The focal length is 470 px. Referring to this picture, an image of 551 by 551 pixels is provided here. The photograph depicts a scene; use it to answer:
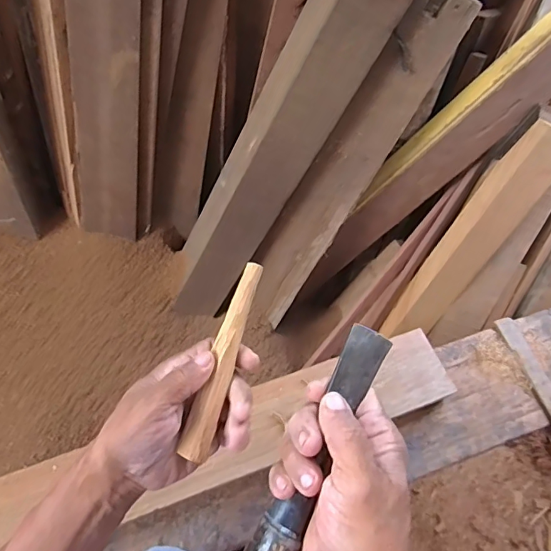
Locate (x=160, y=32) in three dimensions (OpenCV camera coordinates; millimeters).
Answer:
(-179, -377, 719)

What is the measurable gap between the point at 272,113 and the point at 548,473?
46.21 inches

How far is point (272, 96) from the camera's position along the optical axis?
77.8cm

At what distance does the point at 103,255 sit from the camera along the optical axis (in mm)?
951

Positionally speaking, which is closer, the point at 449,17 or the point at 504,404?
the point at 449,17

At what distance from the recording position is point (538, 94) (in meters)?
0.868

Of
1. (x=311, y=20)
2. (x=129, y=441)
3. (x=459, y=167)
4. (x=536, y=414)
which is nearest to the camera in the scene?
(x=129, y=441)

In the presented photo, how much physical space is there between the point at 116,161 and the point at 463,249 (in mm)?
746

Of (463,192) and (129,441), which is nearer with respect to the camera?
(129,441)

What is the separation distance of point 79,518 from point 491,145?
946 millimetres

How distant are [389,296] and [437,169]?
335mm

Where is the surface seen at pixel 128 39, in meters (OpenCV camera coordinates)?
(-0.224, -0.361, 0.706)

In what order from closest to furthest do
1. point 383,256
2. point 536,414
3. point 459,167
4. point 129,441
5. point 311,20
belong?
point 129,441
point 311,20
point 536,414
point 459,167
point 383,256

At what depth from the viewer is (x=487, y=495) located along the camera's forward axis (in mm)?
1263

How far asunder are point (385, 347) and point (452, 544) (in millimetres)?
1150

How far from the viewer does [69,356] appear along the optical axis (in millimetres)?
982

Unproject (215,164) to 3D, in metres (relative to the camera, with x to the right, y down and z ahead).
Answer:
(-0.119, -0.220, 0.924)

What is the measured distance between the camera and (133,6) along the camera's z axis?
680 mm

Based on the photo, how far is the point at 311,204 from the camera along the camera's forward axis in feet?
3.135

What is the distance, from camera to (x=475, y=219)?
39.67 inches

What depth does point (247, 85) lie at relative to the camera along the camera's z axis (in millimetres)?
862

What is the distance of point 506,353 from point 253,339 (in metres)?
0.555

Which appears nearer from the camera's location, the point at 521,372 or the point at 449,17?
the point at 449,17
